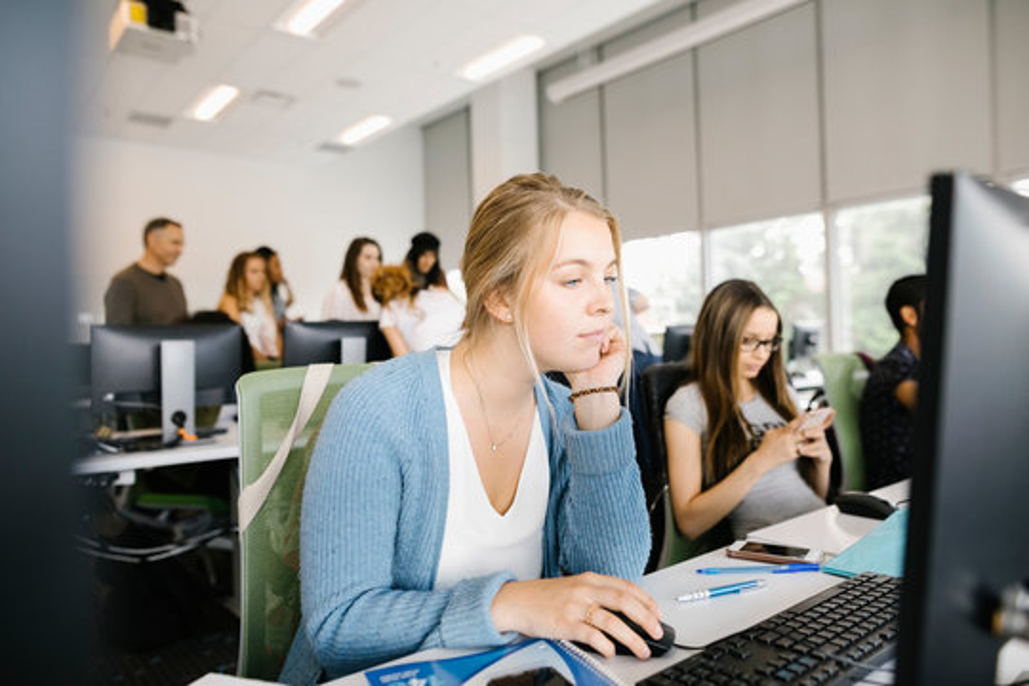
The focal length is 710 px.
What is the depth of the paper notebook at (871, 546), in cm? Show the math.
Edges: (823, 572), (908, 508)
Real size: about 15.6 cm
Size in pixels = sqrt((908 - 823)^2 + (572 - 508)^2) = 106 px
Depth = focal length * real size / size in pixels = 710 * 15.6 / 106 = 104.5 cm
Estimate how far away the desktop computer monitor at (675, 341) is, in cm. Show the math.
Edges: (677, 325), (677, 362)
Real size: about 16.1 cm
Size in pixels = 362 - 325 = 37 px
Depth = focal length * real size / size in pixels = 710 * 16.1 / 37 = 308.9 cm
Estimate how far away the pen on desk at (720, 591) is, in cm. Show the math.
Edges: (676, 599), (764, 582)
Real size: about 12.1 cm
Size in pixels = sqrt((764 - 676)^2 + (599 - 582)^2) = 90 px
Depth = focal length * real size / size in pixels = 710 * 12.1 / 90 = 95.5 cm
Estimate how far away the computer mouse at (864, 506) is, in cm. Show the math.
Edges: (834, 499), (896, 510)
Real size: about 11.8 cm
Size in pixels = sqrt((896 - 834)^2 + (510 - 499)^2) = 63 px
Depth = focal length * real size / size in pixels = 710 * 11.8 / 63 = 133.0 cm
